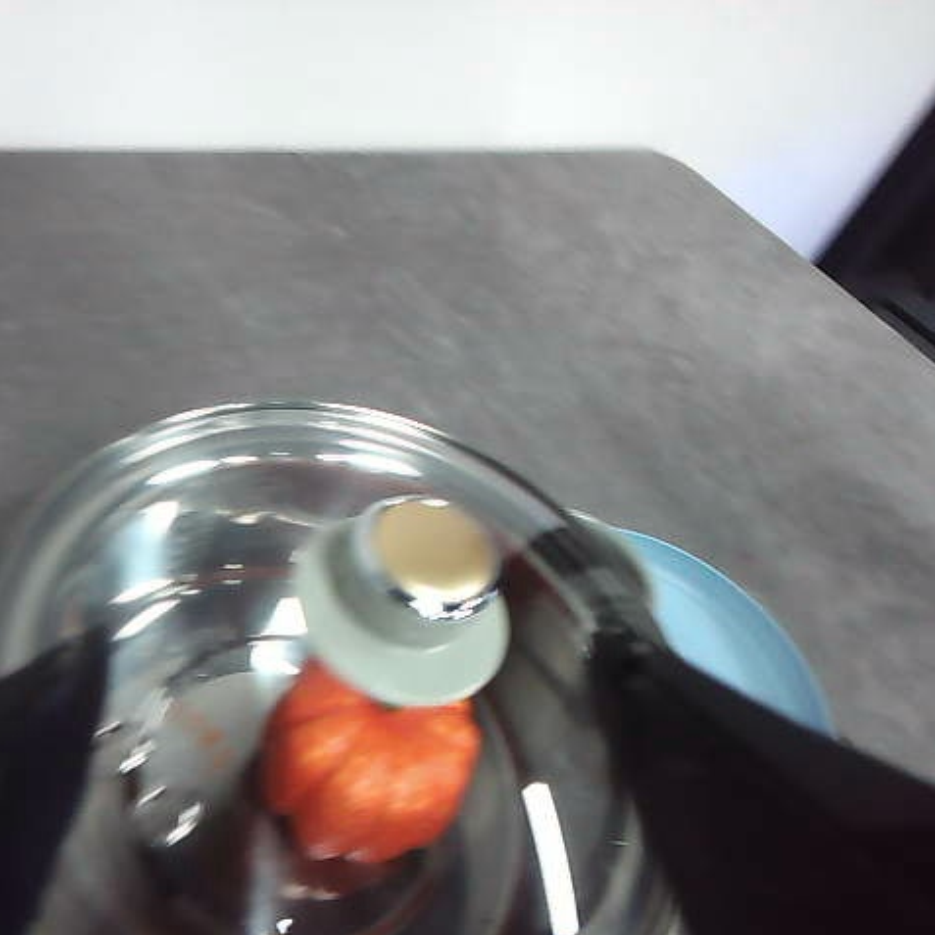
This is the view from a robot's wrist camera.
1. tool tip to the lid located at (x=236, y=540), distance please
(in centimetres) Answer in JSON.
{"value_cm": 24.5}
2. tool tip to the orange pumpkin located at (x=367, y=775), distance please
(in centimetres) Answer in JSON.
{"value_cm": 19.1}
